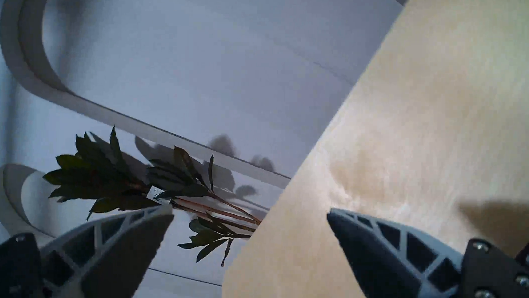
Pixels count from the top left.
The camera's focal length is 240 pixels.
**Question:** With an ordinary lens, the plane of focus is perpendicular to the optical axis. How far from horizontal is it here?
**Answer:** 69°

